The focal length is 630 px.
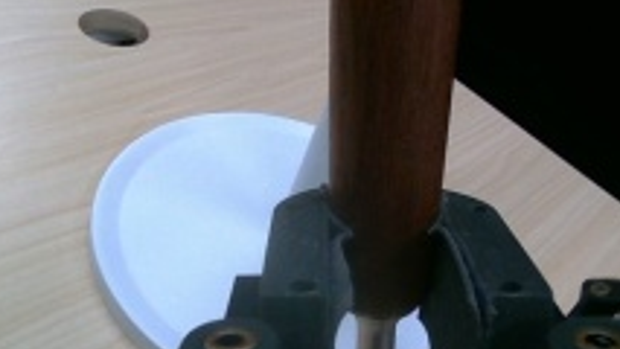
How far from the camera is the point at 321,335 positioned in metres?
0.072

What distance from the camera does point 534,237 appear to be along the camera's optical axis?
425mm

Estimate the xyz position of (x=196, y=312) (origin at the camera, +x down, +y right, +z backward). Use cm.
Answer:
(6.4, -5.2, -28.9)

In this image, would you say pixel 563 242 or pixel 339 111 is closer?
pixel 339 111

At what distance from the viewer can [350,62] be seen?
0.278 feet

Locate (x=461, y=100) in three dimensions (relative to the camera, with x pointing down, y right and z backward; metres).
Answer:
(-0.062, 0.127, -0.530)

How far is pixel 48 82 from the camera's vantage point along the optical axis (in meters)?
0.397

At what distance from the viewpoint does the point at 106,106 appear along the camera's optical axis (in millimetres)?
397

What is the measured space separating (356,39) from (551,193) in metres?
0.425

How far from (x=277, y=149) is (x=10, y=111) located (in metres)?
0.157

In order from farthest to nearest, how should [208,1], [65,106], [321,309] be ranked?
[208,1] → [65,106] → [321,309]

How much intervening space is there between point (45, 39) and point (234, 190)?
181mm

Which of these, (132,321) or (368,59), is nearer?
(368,59)

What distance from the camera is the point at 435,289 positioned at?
91 millimetres

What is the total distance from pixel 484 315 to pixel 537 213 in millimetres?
398

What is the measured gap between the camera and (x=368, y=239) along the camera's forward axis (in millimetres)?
91

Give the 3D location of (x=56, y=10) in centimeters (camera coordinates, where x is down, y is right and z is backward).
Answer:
(-11.7, -18.1, -45.9)

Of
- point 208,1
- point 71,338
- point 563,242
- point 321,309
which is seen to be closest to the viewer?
point 321,309

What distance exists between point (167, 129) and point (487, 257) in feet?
1.044

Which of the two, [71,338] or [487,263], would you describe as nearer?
[487,263]

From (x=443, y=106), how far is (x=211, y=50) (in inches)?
16.17

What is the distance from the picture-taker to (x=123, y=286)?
288mm

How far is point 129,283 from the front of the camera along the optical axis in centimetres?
29.0
